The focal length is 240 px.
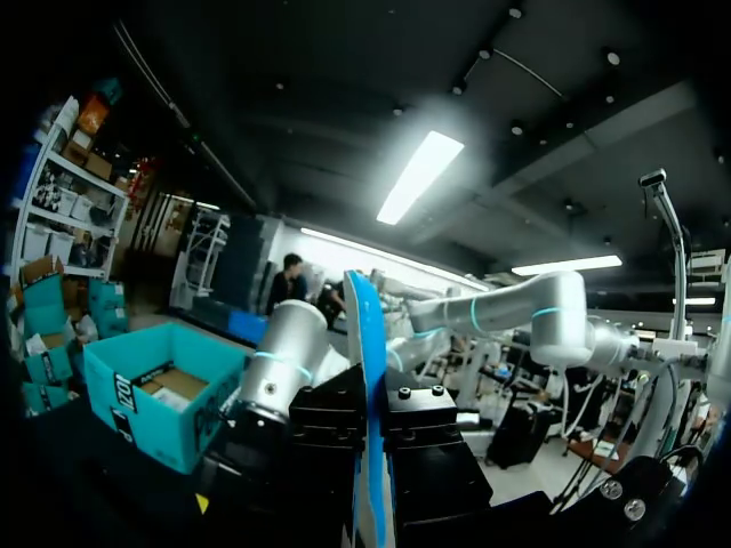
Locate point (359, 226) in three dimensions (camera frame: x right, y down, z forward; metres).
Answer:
(-0.261, -1.064, 4.663)

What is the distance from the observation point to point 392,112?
1921mm

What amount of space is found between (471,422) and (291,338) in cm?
194.3

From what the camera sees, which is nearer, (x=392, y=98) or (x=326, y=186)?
(x=392, y=98)

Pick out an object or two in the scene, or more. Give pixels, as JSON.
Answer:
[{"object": "teal shoebox", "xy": [150, 394]}, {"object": "insole", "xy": [370, 378]}]

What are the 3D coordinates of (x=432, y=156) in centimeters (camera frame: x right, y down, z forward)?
(48.9, -101.3, 174.9)

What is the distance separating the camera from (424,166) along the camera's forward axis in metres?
1.903

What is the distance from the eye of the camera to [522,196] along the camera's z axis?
243.4 cm

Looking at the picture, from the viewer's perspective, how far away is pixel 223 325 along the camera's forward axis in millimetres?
1373

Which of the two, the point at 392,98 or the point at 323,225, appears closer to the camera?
the point at 392,98

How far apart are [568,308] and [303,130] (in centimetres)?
313.9

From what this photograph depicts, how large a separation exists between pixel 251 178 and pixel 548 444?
5835 mm

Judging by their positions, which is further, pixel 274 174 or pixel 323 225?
pixel 323 225

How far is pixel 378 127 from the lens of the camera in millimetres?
2190

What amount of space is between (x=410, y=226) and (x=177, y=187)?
4.544m

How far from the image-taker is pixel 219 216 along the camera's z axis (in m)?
3.483

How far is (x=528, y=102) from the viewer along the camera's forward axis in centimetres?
120.7

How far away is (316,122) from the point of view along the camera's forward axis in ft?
7.564
